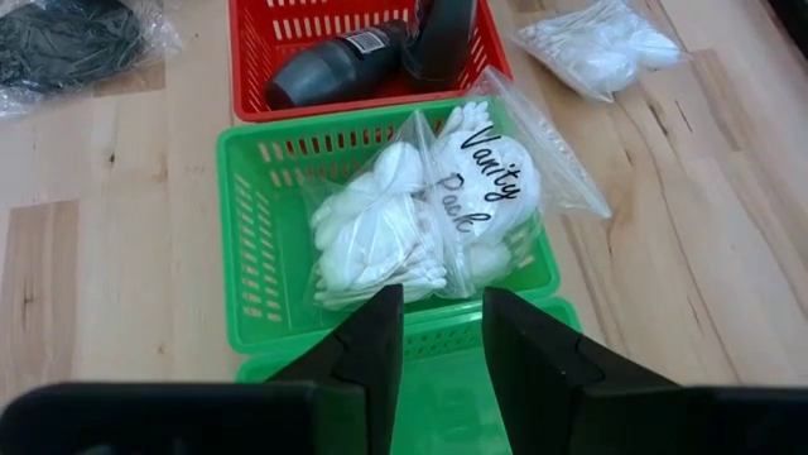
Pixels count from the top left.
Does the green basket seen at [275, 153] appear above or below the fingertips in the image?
above

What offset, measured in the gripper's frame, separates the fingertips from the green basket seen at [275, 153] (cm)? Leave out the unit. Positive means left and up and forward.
(+8.1, +1.6, +13.0)

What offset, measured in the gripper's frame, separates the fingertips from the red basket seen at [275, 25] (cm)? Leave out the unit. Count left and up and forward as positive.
(+9.9, +8.8, +21.6)

